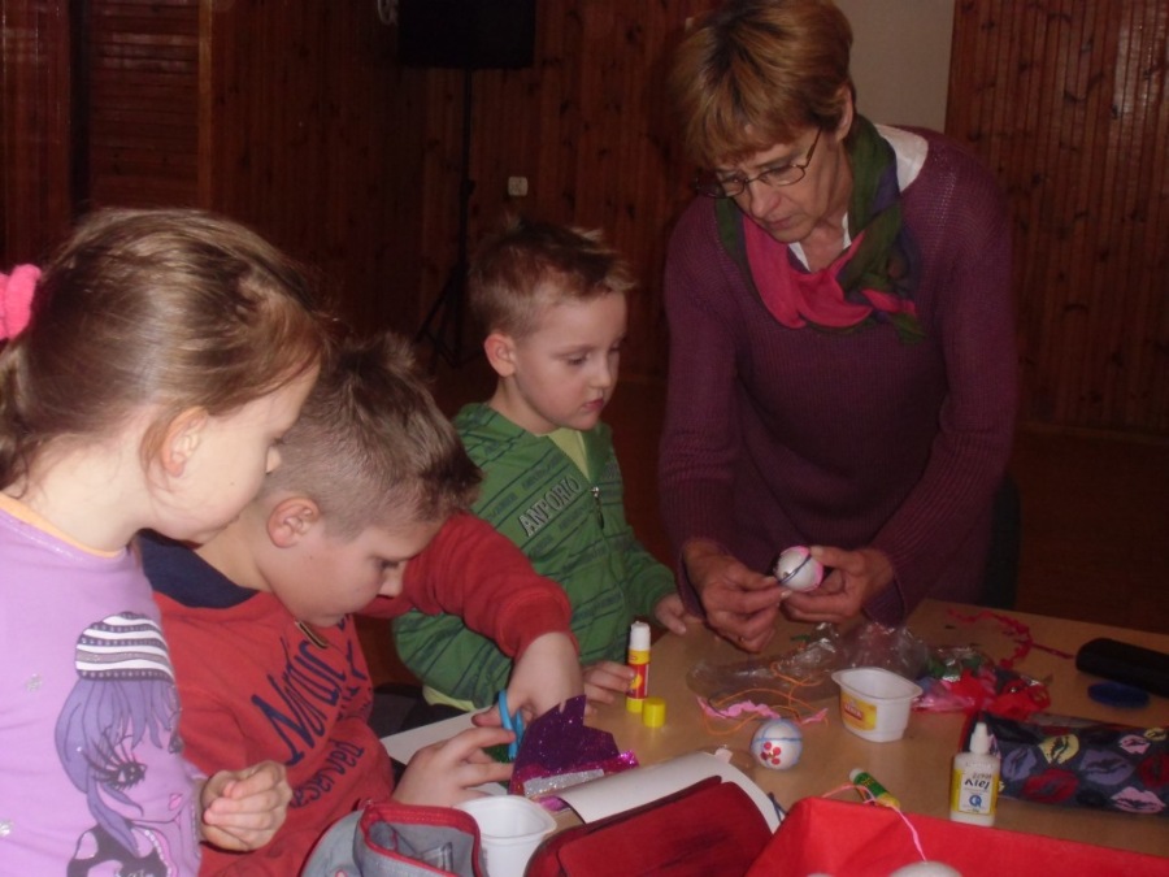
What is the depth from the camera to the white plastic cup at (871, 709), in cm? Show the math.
Edge pixels: (839, 693), (920, 693)
Actual size across the view ≈ 9.8 cm
Apparent size = 920 − 839 = 81 px
Focal length ≈ 1310 px
Depth = focal length × actual size / apparent size = 1310 × 9.8 / 81 = 158.5 cm
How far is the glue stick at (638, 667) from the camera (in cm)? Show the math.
Edge pixels: (642, 621), (634, 713)
Actual size across the view ≈ 11.5 cm
Apparent size = √((642 − 634)² + (713 − 621)²) = 92 px
Depth = focal length × actual size / apparent size = 1310 × 11.5 / 92 = 163.8 cm
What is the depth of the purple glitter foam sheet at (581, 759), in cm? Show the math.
Edge pixels: (511, 792), (612, 735)
Actual size across the view ≈ 12.4 cm
Apparent size = √((612 − 511)² + (792 − 735)²) = 116 px
Depth = focal length × actual size / apparent size = 1310 × 12.4 / 116 = 140.0 cm
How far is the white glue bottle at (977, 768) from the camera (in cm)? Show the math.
Edge pixels: (980, 721), (971, 824)
Actual size across the view ≈ 11.0 cm
Apparent size = √((980 − 971)² + (824 − 721)²) = 103 px
Depth = focal length × actual size / apparent size = 1310 × 11.0 / 103 = 139.9 cm
